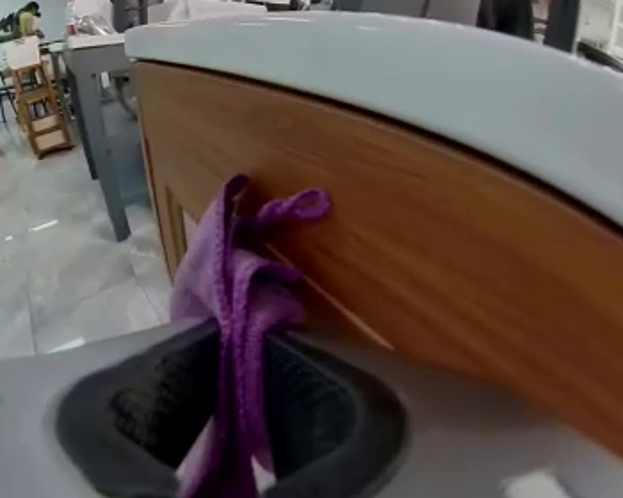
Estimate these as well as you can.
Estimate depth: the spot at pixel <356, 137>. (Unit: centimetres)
7.8
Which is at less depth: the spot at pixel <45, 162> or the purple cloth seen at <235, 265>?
purple cloth seen at <235, 265>
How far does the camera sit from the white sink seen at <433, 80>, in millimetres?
58
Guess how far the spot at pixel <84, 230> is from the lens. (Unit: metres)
0.955
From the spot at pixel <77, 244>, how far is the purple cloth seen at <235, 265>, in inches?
48.6
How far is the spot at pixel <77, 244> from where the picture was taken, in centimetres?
88.9
